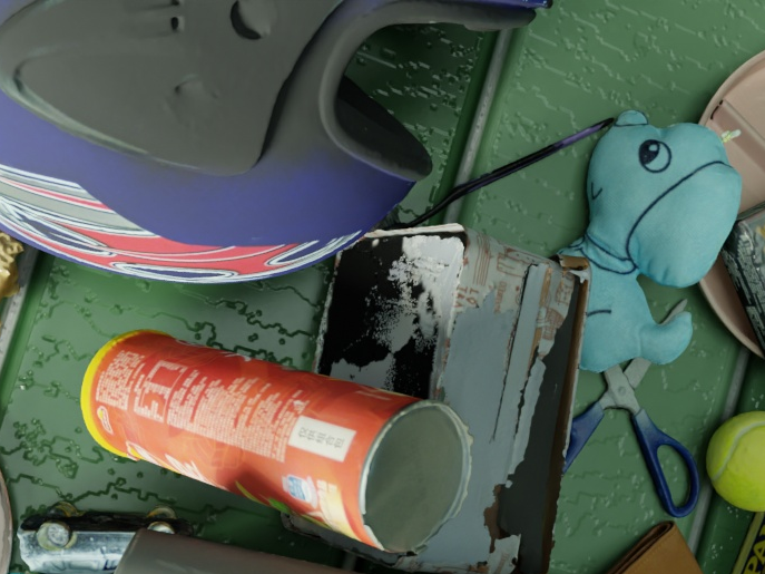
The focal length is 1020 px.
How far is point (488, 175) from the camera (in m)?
0.628
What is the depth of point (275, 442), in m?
0.463
